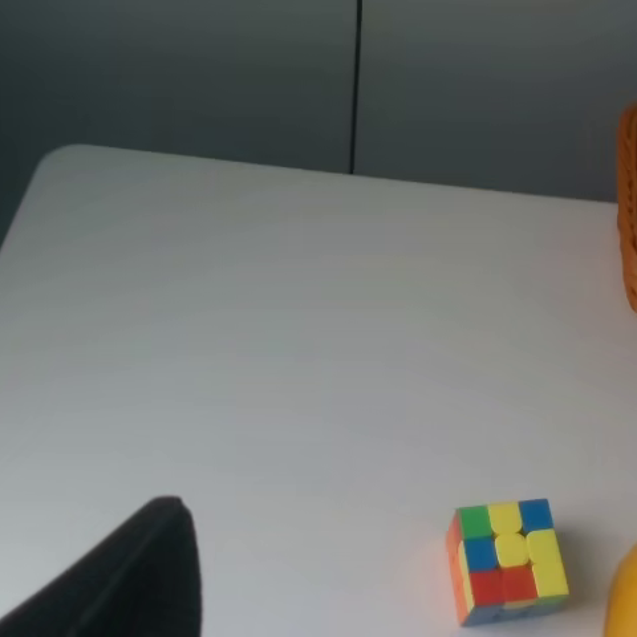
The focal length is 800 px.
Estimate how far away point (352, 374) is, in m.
0.566
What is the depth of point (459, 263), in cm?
63.0
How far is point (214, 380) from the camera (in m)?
0.552
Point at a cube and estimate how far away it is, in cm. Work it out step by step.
Position in the image: (507, 573)
Edges: (450, 569), (559, 552)
Apparent size = √((559 - 450)² + (569 - 552)²) = 110 px
True size ≈ 6.7 cm
Distance = focal length × true size / apparent size = 800 × 6.7 / 110 = 48.7 cm
